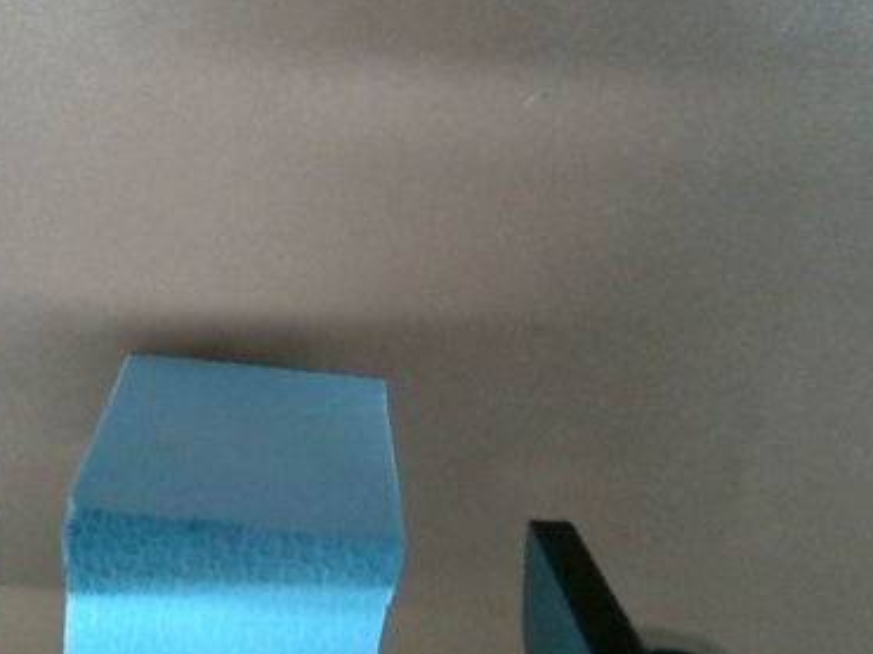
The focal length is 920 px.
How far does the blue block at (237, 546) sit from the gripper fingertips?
I estimate 2.1 centimetres.
